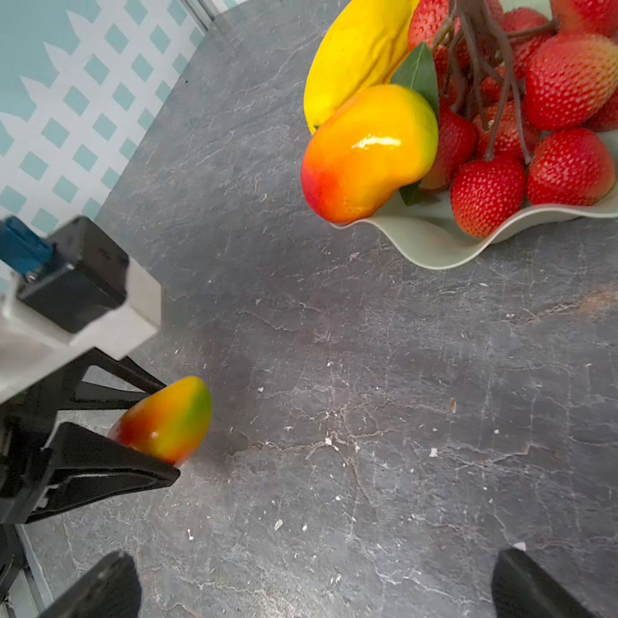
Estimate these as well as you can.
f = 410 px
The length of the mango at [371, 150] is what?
7.2 cm
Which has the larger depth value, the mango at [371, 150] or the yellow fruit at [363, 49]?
the yellow fruit
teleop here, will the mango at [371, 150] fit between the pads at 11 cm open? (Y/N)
Y
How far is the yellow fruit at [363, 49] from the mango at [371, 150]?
8.3 cm
